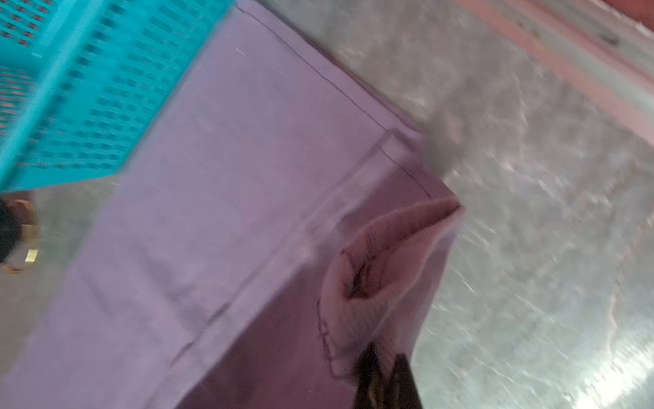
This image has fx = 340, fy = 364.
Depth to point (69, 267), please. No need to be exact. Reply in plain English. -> About 0.40 meters from the camera.
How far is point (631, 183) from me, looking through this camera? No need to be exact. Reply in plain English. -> Somewhere near 0.18 meters.
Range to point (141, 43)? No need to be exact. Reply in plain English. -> Estimated at 0.29 meters.
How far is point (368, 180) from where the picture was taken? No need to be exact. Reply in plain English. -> Depth: 0.25 meters.
